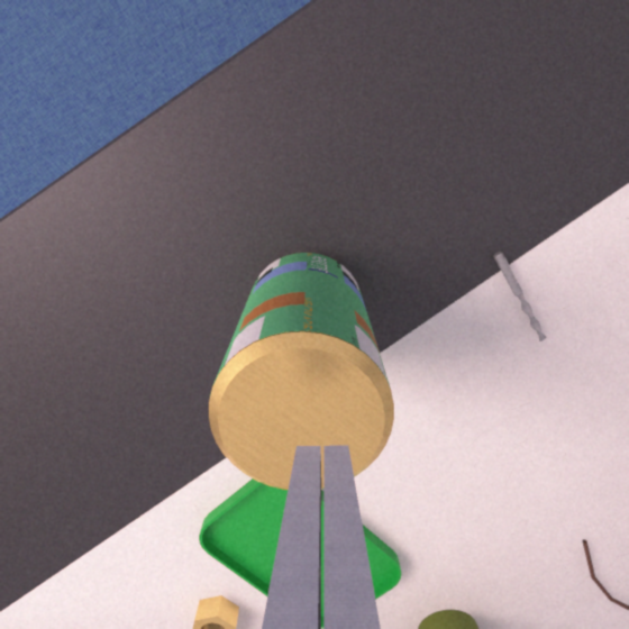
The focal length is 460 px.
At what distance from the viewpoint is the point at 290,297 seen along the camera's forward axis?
7.26 inches

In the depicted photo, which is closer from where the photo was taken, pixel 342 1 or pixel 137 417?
pixel 342 1

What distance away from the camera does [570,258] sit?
26.2 centimetres

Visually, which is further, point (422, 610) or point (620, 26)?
point (422, 610)

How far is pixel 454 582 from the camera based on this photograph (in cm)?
35.4

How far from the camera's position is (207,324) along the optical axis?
0.907 feet

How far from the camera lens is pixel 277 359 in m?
0.149

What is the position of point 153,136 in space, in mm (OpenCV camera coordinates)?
(-84, -93, 238)

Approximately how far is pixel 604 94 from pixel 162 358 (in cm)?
28.5

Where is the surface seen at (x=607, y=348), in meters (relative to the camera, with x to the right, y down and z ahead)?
(0.182, 0.021, 0.283)

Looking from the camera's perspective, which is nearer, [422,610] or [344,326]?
[344,326]

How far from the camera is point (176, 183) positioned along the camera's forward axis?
0.247 m

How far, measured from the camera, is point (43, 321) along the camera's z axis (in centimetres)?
27.5

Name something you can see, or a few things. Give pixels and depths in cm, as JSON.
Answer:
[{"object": "can", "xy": [301, 373], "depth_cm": 15.1}, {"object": "nut", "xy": [216, 613], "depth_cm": 34.4}]

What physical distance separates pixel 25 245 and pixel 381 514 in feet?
0.953

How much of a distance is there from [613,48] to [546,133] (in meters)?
0.047

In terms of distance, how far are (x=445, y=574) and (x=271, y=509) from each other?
14.8 cm

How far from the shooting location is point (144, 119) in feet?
0.776
